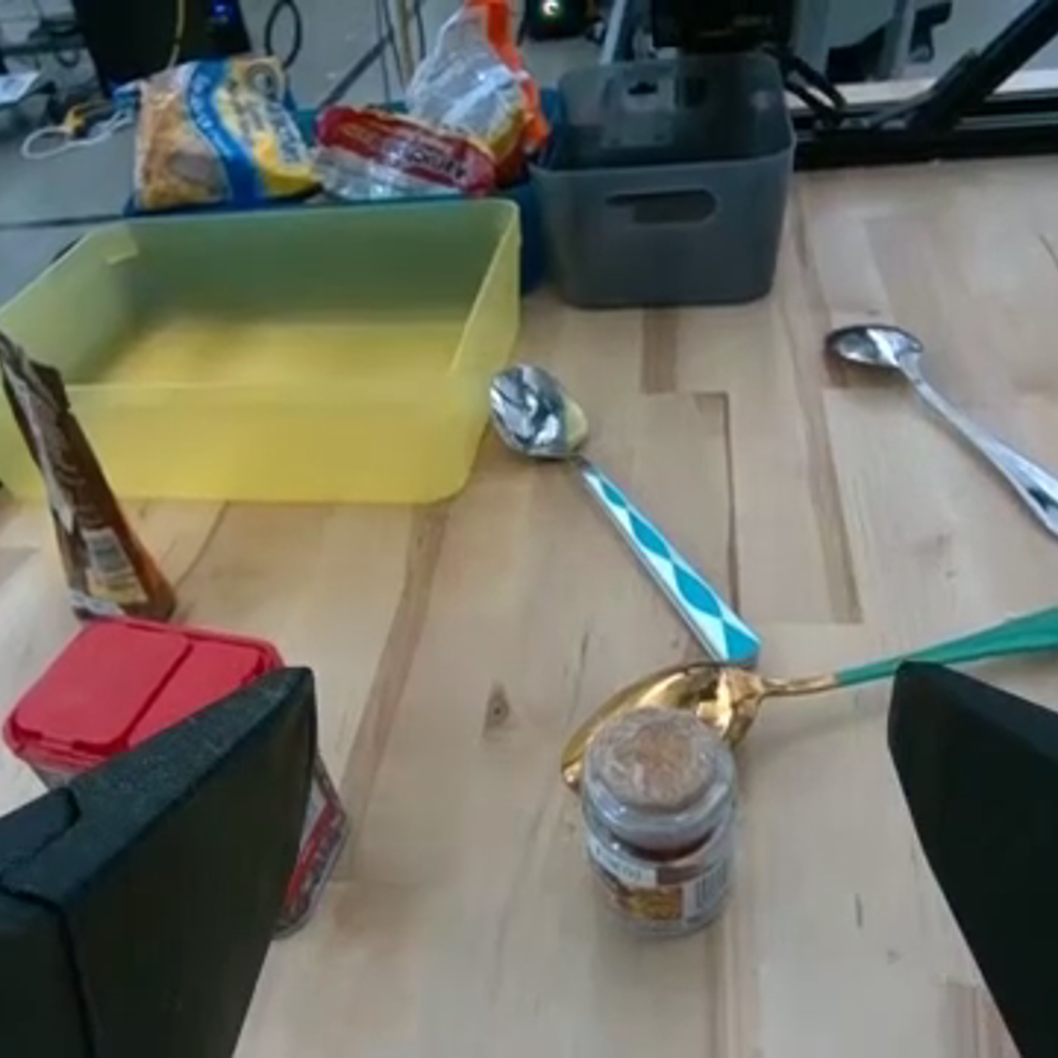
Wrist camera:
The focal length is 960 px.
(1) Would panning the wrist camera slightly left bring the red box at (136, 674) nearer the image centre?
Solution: yes
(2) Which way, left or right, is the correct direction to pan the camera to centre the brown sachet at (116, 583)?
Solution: left
